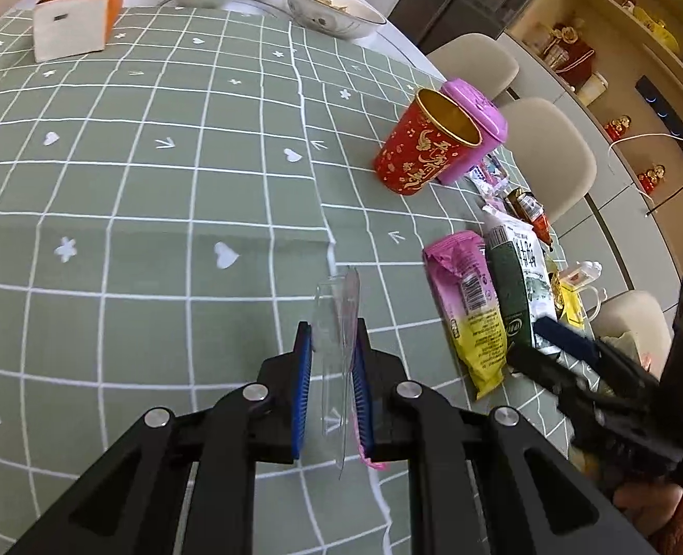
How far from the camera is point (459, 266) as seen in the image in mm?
239

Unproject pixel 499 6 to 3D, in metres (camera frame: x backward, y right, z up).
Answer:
(-0.898, 0.737, 1.191)

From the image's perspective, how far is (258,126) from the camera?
23.4cm

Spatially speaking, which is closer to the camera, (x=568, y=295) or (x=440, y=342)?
(x=440, y=342)

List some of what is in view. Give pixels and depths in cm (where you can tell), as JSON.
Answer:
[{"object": "green checked tablecloth", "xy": [126, 194], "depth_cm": 15.9}, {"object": "orange tissue box", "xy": [77, 11]}]

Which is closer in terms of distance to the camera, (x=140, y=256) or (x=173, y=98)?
(x=140, y=256)

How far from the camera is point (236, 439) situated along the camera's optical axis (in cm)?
6.2

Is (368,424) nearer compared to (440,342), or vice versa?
(368,424)

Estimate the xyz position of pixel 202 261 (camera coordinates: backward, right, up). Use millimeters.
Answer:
(-169, -79, 8)

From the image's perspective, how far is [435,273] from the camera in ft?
0.807

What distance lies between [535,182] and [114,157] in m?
1.005

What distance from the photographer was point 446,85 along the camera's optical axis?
0.246 meters

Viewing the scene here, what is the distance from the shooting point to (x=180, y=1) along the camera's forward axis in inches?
10.62

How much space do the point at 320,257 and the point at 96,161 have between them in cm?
17.0

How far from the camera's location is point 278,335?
0.565ft

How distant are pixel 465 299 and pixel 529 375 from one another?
0.305ft

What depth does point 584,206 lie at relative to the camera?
2.738ft

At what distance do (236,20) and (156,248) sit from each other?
1.172ft
